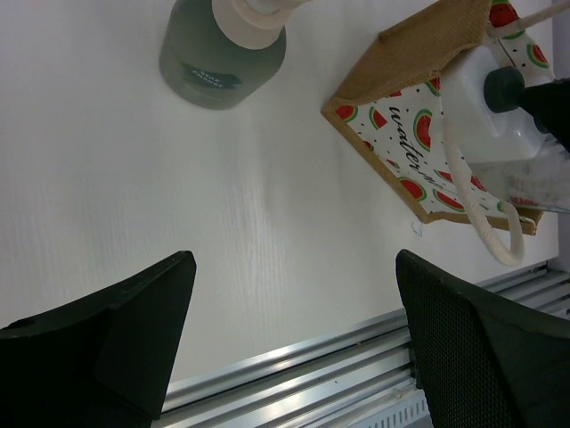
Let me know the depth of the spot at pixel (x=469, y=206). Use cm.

23.4

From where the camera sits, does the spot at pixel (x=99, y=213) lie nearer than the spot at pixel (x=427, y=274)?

no

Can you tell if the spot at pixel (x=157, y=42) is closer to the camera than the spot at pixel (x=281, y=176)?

yes

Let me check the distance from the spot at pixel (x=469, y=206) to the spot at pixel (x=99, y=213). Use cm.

30.2

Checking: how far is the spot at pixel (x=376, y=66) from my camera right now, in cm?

40.2

